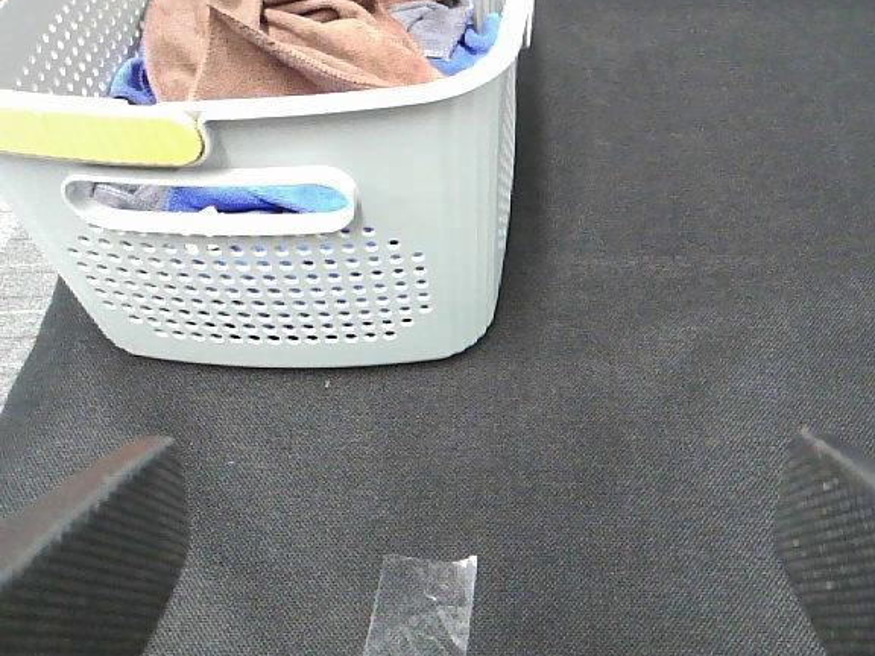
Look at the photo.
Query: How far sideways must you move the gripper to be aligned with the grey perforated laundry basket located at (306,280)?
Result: It's 8.0 centimeters left.
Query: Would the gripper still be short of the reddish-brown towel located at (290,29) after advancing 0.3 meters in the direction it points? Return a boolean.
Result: True
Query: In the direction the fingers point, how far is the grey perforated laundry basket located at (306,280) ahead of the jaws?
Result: 23.0 centimeters forward.
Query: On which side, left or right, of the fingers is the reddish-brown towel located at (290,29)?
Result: I'm going with left.
